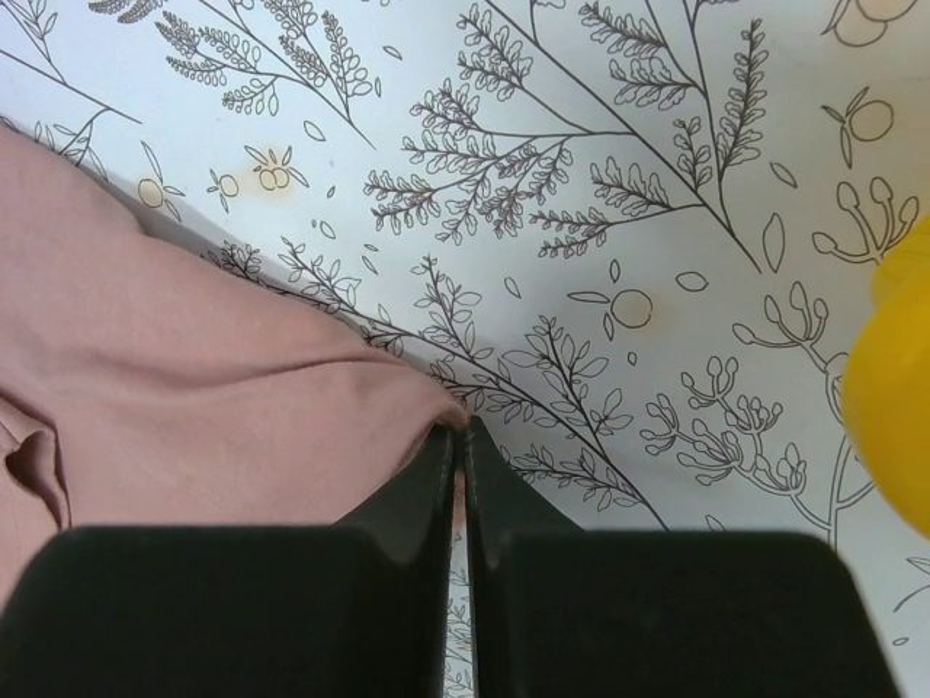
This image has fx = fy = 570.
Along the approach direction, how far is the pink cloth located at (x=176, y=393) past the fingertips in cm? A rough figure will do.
2 cm
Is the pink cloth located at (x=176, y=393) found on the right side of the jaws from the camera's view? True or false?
false
